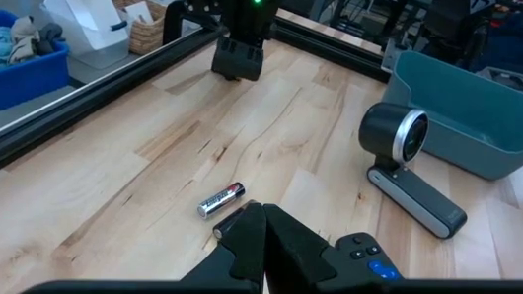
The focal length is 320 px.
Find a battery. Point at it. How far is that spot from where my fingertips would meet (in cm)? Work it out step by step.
Where the fingertips would meet: at (263, 219), depth ≈ 11.0 cm
Battery: at (234, 190), depth ≈ 29.8 cm
Forward = object depth - fingertip depth = 29.8 - 11.0 = 18.8 cm
Right of the fingertips ≈ -1.0 cm
Down from the fingertips ≈ 0.7 cm
Total distance = √(forward² + right² + down²) = √(18.8² + (-1.0)² + 0.7²) = 18.8 cm
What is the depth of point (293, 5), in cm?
198.3
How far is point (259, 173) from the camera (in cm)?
34.0
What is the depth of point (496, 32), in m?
1.873
